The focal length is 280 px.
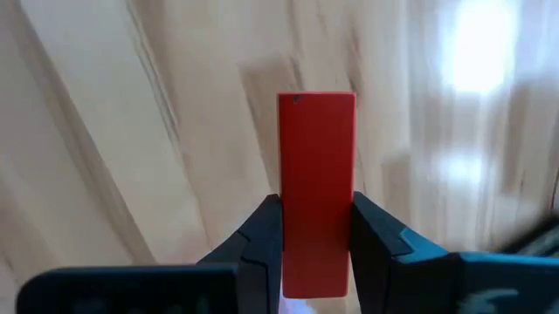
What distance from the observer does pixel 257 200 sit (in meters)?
0.203

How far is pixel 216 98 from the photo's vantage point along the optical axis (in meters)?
0.168

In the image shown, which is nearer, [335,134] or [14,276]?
[335,134]

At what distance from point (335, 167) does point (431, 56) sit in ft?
0.621

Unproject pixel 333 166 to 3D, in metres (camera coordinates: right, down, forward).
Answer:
(0.016, 0.003, 0.092)

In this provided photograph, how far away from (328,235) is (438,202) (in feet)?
0.835

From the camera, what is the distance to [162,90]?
15.5cm

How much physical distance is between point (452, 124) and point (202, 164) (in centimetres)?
23.0

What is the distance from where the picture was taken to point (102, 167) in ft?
0.509

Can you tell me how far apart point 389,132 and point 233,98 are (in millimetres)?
134

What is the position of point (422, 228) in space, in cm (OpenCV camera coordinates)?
(14.8, 7.6, 30.4)

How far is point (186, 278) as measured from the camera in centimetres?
3.6

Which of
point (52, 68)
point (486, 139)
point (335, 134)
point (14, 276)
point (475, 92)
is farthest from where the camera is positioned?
point (486, 139)

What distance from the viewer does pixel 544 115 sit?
1.082ft

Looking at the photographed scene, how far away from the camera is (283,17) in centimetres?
16.9

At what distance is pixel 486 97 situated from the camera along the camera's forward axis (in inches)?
10.78

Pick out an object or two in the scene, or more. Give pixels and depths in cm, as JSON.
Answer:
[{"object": "red bar-shaped block", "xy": [316, 157], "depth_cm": 9.1}]

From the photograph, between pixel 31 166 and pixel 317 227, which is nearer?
pixel 317 227
